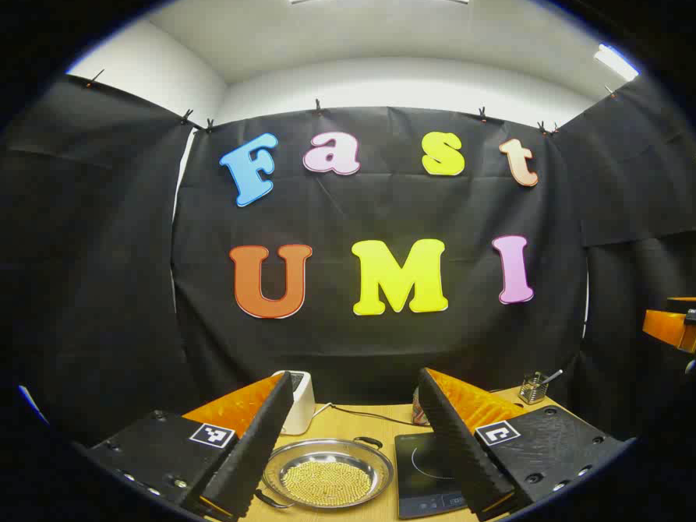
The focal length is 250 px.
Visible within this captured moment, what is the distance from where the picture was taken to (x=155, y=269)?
0.78 m

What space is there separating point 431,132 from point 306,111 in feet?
1.78

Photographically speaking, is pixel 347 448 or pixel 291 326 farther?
pixel 291 326

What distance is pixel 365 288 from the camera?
0.80m

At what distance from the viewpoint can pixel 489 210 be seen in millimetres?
817

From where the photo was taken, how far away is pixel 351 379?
2.498ft

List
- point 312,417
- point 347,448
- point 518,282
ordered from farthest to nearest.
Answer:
point 518,282 → point 312,417 → point 347,448

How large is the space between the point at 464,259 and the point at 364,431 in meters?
0.70

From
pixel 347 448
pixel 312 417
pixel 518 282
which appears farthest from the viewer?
pixel 518 282

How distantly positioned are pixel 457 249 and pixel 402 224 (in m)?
0.22

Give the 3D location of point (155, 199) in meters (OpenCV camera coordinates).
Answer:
(-0.838, -0.306, 0.815)

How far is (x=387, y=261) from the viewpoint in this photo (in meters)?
0.81

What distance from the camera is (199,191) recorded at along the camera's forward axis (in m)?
0.87

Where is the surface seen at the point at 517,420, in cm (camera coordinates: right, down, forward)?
(6.0, 6.5, 5.6)

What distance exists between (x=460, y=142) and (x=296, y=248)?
0.83 metres

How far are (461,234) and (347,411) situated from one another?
0.77 m

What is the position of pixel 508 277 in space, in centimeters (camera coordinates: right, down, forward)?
(58.4, 6.6, 77.4)

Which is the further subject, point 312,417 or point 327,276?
point 327,276

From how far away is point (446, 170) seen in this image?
855 millimetres

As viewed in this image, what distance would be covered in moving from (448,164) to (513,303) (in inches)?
25.84

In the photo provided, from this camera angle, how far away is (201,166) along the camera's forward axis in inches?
35.07

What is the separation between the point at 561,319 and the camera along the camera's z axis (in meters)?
0.66

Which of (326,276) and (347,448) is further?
(326,276)
